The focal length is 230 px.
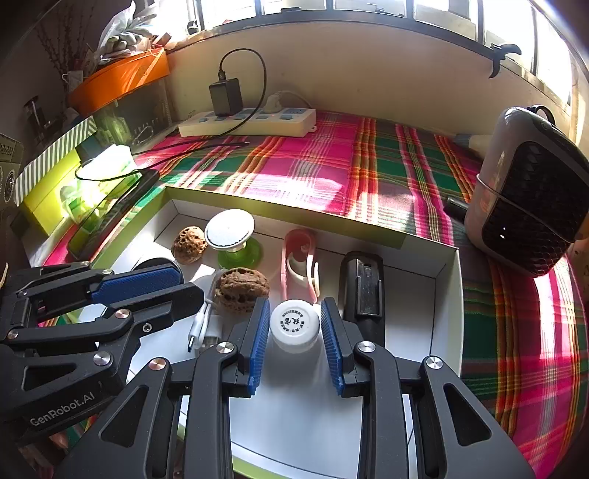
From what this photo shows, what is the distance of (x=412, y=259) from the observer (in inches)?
5.43

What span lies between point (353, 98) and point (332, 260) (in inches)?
13.83

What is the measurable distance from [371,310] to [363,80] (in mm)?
396

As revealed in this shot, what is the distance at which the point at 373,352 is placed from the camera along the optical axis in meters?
0.074

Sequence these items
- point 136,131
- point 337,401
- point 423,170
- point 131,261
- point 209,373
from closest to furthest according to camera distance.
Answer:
point 209,373 < point 337,401 < point 131,261 < point 423,170 < point 136,131

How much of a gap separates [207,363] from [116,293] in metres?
0.077

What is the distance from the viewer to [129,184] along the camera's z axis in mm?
270

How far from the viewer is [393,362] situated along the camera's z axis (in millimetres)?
67

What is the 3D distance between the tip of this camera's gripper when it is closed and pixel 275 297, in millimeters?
18

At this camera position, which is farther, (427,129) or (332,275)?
(427,129)

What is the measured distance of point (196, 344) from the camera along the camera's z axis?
0.115 metres

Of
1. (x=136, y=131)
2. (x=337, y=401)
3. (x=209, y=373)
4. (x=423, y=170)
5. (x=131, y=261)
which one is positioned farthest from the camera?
(x=136, y=131)

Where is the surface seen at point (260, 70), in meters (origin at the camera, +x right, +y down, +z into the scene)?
(-0.062, -0.347, 0.342)

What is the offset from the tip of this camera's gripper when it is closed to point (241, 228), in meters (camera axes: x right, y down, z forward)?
(-0.033, -0.048, 0.011)

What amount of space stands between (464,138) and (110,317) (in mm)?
466

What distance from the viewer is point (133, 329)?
0.074 m

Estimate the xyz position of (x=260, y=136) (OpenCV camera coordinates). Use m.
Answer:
(-0.050, -0.169, 0.315)

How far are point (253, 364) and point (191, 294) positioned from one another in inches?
2.23

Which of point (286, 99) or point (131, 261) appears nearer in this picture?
point (131, 261)

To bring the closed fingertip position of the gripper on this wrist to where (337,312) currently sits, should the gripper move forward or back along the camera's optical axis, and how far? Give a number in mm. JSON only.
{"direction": "back", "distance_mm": 27}

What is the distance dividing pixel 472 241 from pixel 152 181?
363 mm

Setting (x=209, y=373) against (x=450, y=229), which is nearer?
(x=209, y=373)

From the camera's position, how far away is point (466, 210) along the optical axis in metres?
0.173

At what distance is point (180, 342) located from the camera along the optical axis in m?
0.125

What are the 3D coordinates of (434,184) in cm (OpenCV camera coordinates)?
(16.6, -7.4, 22.1)

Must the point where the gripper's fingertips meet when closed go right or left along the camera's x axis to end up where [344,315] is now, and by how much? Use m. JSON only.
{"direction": "right", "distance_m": 0.026}

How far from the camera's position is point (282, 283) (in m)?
0.131
